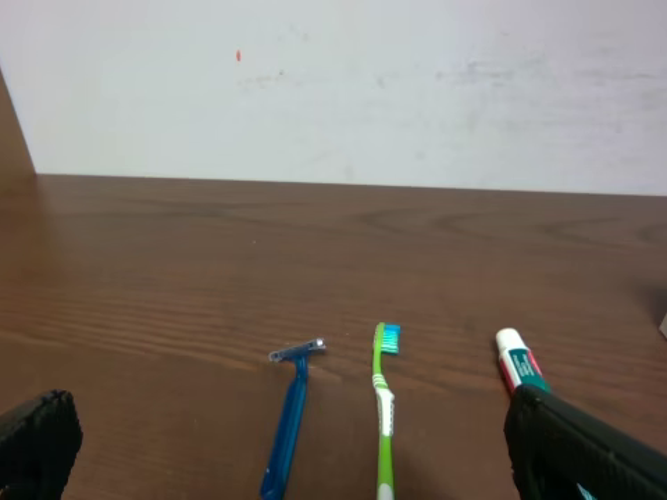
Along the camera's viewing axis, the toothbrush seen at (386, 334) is 0.347 meters out.
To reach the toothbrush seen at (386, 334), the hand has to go right.
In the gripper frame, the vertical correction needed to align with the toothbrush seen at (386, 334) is 0.138 meters down.
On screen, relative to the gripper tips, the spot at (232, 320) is higher.
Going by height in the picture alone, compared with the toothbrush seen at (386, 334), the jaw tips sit lower.
